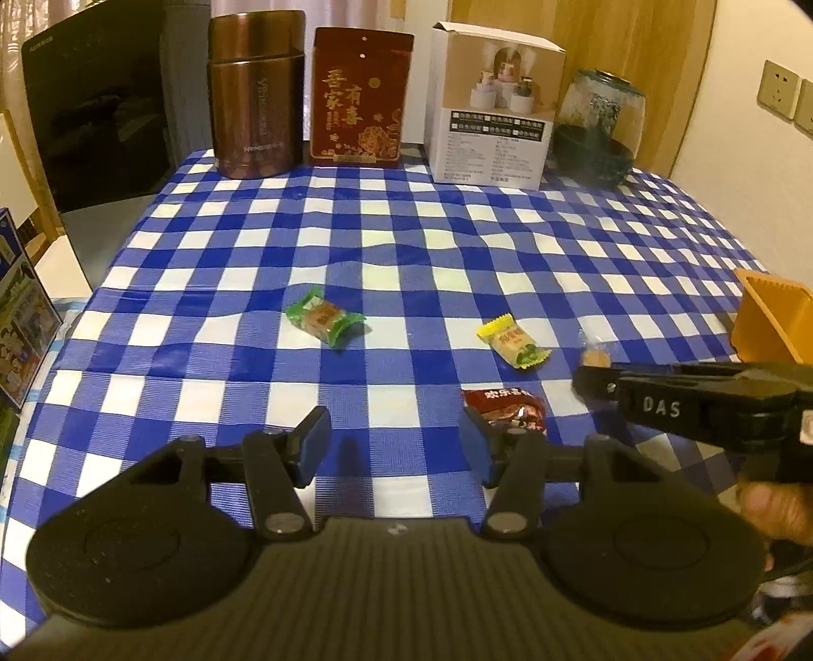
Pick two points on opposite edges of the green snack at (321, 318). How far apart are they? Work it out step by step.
Real size ≈ 2.4 cm
Endpoints: (312, 335), (331, 303)
Size in the image = √((331 − 312)² + (335 − 303)²) = 37 px
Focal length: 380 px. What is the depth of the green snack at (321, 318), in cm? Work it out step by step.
Distance = focal length × real size / size in the image = 380 × 2.4 / 37 = 24.6 cm
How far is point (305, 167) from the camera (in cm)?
41.8
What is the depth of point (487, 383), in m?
0.223
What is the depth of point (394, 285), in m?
0.279
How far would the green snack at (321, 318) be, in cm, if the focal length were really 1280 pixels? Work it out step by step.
Distance = focal length × real size / size in the image = 1280 × 2.4 / 37 = 83.0 cm
